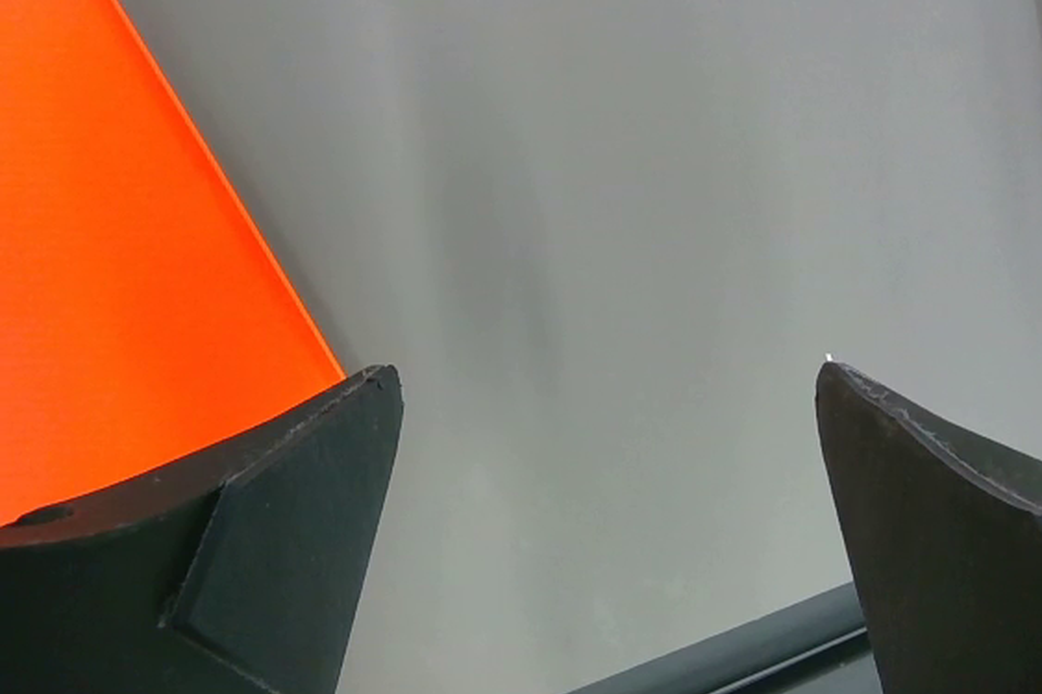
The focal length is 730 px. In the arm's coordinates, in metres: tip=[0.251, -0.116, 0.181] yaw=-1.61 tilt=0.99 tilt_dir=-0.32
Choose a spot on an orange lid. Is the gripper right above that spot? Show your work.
Orange lid: at (158, 334)
Going straight down, the gripper lands at: (458, 359)
Error right in the picture: about -0.110 m
Error up in the picture: about 0.011 m
Picture right, in the arm's axes = (cos(yaw), sin(yaw)) = (cos(-1.61), sin(-1.61)) = (-0.039, -0.999)
Picture up, in the arm's axes = (-sin(yaw), cos(yaw)) = (0.999, -0.039)
Move = error right * picture right + error up * picture up = -0.110 * (-0.039, -0.999) + 0.011 * (0.999, -0.039) = (0.015, 0.109) m
Goal = tip + move = (0.251, -0.116) + (0.015, 0.109) = (0.266, -0.007) m
Distance to move = sqrt(0.015^2 + 0.109^2) = 0.110 m
Lined up (within 0.02 m)? 0.110 >= 0.02, so no
